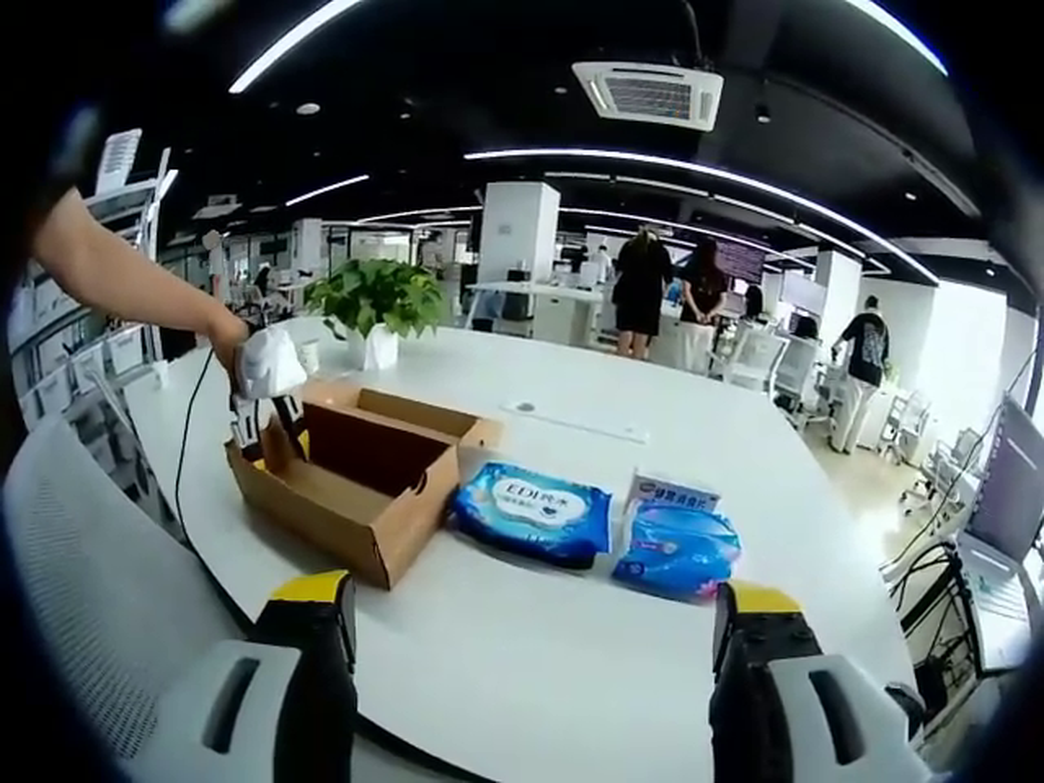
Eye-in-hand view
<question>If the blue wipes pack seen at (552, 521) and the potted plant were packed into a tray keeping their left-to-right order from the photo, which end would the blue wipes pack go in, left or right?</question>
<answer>Right</answer>
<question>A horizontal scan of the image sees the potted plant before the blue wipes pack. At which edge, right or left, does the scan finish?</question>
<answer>Right</answer>
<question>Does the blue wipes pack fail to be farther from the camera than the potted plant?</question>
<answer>Yes</answer>
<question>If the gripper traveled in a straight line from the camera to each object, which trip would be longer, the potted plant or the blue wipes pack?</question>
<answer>The potted plant</answer>
